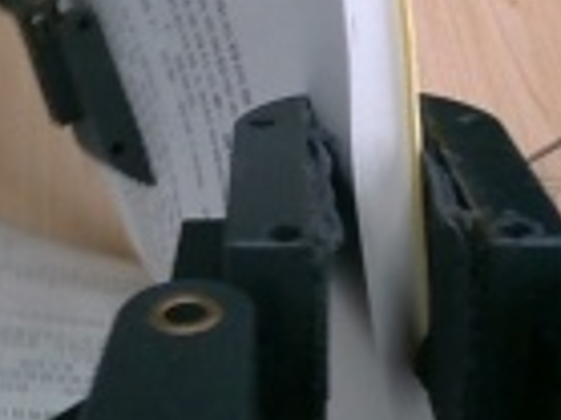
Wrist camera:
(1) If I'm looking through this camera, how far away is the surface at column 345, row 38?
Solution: 0.096 metres.
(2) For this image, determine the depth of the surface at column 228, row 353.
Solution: 0.066 metres.
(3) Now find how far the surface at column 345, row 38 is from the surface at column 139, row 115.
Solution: 0.097 metres.
